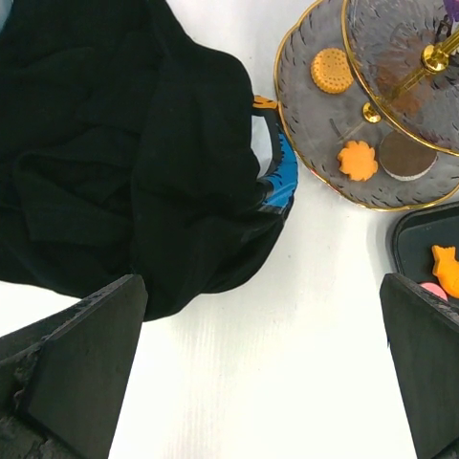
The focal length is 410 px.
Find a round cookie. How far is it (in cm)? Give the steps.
Pixel: (333, 76)
Edge pixels: (324, 50), (337, 93)
Size in pixels = √((337 - 324)² + (93 - 50)²) = 45 px
True size ≈ 4.7 cm
Depth = focal length × true size / size in pixels = 410 × 4.7 / 45 = 42.8 cm
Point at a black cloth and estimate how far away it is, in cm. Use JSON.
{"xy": [113, 190], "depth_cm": 32.7}
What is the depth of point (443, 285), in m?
0.436
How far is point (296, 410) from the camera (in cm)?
38.9
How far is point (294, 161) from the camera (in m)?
0.348
